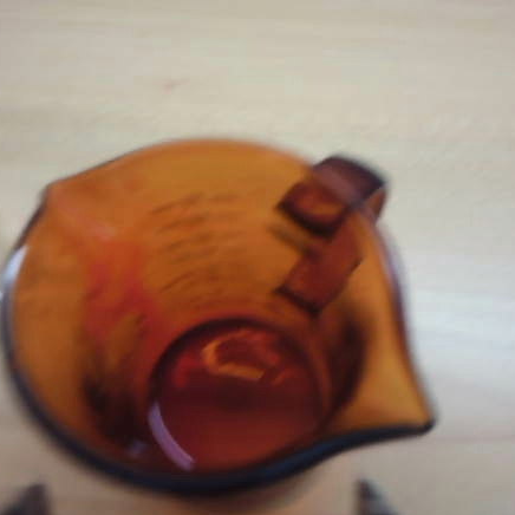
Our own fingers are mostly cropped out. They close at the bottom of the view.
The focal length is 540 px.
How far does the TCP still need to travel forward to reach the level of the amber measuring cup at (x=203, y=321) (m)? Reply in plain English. The forward offset of the amber measuring cup at (x=203, y=321) from the gripper's fingertips along the gripper's axis is 0.050 meters.
